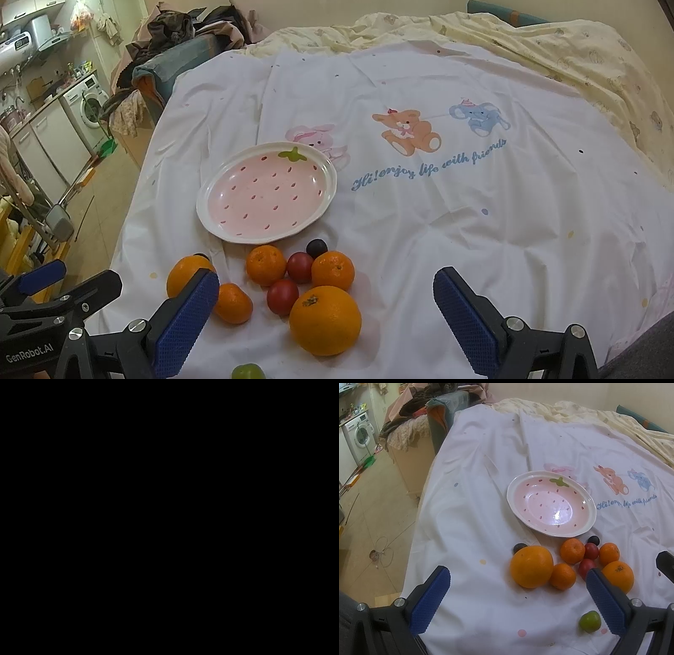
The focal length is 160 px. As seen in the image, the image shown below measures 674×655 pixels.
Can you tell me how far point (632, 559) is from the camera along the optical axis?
0.239 m

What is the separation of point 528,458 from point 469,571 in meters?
0.351

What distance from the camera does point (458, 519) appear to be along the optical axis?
277mm

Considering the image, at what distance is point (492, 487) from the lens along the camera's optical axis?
356 mm

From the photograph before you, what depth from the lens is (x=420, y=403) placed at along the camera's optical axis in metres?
0.547

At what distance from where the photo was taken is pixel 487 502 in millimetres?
320

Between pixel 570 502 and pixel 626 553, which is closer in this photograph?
pixel 626 553

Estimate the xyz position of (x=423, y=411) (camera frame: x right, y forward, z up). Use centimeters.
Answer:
(-40.3, 56.8, 50.8)

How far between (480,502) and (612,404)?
77.81 inches

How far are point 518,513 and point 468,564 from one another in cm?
13.0

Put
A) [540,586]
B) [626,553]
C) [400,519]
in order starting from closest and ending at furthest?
[540,586] → [626,553] → [400,519]

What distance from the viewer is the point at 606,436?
0.668m

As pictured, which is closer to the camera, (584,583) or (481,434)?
(584,583)

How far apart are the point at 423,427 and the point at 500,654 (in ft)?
2.673

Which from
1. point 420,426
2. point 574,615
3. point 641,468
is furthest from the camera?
point 420,426

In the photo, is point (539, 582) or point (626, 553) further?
point (626, 553)

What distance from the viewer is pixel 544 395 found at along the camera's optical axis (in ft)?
4.082

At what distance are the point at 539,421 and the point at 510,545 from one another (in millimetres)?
687

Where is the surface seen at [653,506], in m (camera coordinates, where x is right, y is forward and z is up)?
(0.436, 0.331, 0.041)

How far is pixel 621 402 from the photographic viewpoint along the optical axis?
106.2 cm

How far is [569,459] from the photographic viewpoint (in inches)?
18.50

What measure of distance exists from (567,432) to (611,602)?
74.2cm

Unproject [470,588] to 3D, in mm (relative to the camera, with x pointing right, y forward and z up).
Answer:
(-50, 201, -94)
